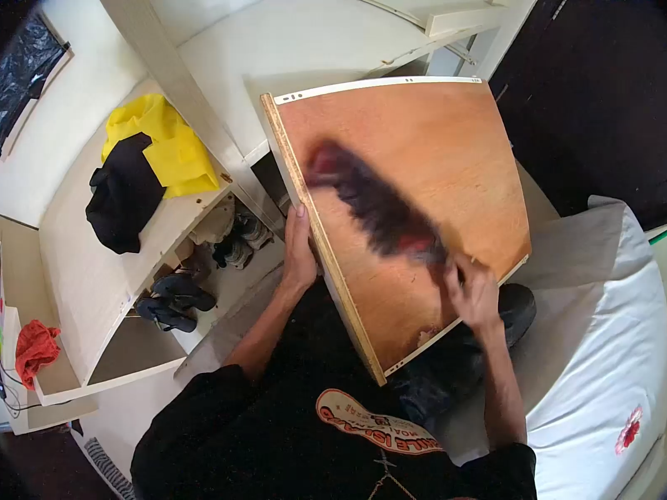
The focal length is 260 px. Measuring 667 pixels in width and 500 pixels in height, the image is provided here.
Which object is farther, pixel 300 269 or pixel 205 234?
pixel 205 234

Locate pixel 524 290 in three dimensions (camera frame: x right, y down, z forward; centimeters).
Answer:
(40.5, 8.7, 43.2)

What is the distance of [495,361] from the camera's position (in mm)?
293

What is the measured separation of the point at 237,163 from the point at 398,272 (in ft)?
0.912

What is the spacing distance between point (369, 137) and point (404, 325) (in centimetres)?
28.3

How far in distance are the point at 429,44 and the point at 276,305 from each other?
58.9cm

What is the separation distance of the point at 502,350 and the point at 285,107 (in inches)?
17.90

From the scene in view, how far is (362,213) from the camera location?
32.3cm

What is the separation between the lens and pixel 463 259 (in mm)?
331

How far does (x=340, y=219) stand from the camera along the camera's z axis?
1.061 feet

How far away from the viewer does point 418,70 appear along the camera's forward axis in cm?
45.7

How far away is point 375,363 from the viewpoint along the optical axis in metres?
0.356

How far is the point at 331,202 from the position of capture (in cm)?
31.8

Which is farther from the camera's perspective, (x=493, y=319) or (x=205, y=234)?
(x=205, y=234)

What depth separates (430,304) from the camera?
38.4cm

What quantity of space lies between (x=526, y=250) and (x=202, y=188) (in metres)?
0.674

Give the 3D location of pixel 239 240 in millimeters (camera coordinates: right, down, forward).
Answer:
(-303, -30, 793)

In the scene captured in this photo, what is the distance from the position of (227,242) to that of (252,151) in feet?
1.649

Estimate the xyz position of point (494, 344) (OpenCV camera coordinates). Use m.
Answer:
(0.231, 0.138, 0.300)

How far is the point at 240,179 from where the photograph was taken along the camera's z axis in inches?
14.33
